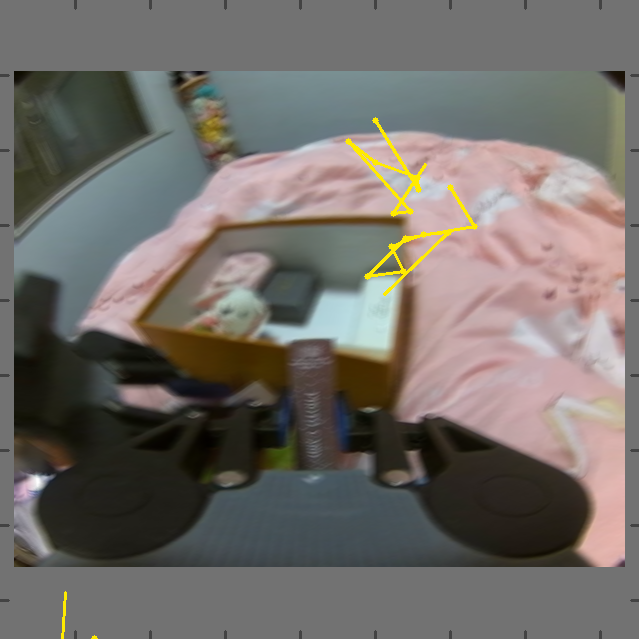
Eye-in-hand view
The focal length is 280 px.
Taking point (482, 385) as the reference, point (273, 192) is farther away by 17.9 inches.
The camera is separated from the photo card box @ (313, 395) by 5.1 inches.
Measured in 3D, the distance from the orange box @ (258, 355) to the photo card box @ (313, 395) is 5.0 inches.
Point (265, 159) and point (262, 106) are 45.2 inches apart.
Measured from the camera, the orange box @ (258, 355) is 9.7 inches away.
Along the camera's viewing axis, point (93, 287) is 48.6 inches out.
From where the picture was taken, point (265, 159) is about 41.9 inches away.
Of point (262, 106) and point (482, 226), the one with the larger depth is point (262, 106).
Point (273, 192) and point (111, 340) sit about 22.3 inches from each other.
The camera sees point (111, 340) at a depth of 7.6 inches.
